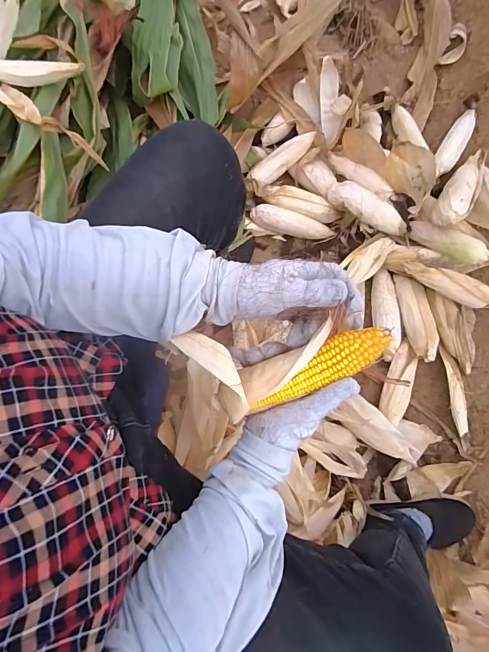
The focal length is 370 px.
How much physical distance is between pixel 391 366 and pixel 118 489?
2.247ft

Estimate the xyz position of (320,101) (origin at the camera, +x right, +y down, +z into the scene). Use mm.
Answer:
(188, -550, 872)

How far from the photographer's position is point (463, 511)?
0.763 m

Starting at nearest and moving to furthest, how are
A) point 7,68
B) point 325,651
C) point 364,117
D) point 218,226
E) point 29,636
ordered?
1. point 29,636
2. point 325,651
3. point 218,226
4. point 7,68
5. point 364,117

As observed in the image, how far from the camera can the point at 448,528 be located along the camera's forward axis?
0.735 metres

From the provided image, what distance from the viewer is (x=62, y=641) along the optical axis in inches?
9.04

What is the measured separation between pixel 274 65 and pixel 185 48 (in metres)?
0.220

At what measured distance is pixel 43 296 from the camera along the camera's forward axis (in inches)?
14.03

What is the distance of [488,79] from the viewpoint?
2.878ft

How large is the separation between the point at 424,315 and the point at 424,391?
0.182 meters

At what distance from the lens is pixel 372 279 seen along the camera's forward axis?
0.861 metres

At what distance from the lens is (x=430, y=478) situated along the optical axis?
793 millimetres

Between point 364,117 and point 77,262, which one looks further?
point 364,117

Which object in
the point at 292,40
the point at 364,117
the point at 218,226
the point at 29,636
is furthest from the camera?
the point at 364,117

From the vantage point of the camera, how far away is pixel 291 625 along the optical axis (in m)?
0.355

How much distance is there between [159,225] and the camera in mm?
415

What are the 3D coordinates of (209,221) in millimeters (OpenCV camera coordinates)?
(-42, -129, 446)

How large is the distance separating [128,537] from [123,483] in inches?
1.95

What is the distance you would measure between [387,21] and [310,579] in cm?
132.2

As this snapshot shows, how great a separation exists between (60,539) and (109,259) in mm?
239

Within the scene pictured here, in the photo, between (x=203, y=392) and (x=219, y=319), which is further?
(x=203, y=392)

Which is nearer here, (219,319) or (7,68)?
(219,319)

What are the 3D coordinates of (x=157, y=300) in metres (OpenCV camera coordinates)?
(-0.093, -0.028, 0.394)
